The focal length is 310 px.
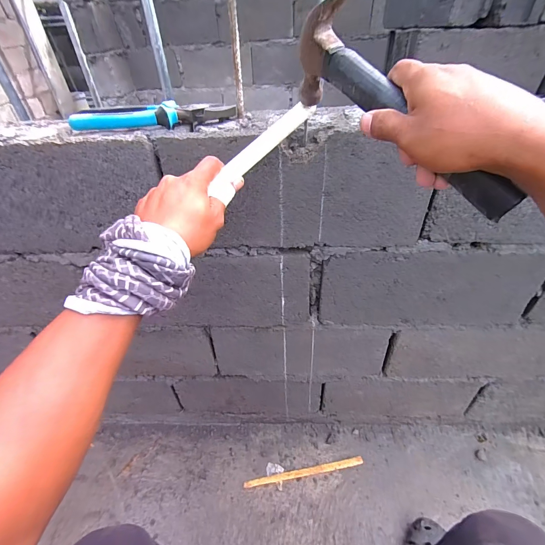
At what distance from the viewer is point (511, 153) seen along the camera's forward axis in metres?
0.196

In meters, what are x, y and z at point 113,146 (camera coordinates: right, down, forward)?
(-0.222, -0.176, 0.426)

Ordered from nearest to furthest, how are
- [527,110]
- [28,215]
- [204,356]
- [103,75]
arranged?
1. [527,110]
2. [28,215]
3. [204,356]
4. [103,75]

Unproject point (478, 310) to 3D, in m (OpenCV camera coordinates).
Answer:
(0.411, 0.076, 0.620)

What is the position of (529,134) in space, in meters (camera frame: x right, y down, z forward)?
(0.155, -0.083, 0.187)

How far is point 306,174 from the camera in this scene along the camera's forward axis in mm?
446

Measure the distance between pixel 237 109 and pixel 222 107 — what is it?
0.075 feet

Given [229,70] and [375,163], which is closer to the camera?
[375,163]

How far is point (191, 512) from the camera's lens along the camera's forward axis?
80.2cm

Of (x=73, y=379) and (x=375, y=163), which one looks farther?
(x=375, y=163)

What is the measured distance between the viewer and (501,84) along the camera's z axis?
20.9cm

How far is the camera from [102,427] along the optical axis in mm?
967

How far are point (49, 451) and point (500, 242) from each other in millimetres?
630

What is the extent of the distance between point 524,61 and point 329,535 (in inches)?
56.83

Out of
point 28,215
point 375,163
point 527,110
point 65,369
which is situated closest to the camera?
point 527,110

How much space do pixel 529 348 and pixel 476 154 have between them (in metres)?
0.702

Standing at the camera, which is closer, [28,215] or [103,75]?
[28,215]

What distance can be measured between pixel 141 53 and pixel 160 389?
6.292 ft

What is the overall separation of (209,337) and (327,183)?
43.9cm

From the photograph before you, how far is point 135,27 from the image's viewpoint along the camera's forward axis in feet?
5.684

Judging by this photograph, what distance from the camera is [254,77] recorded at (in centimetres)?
183.7

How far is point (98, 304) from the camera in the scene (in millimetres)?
246

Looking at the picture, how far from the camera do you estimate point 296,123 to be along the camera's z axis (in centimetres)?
38.4
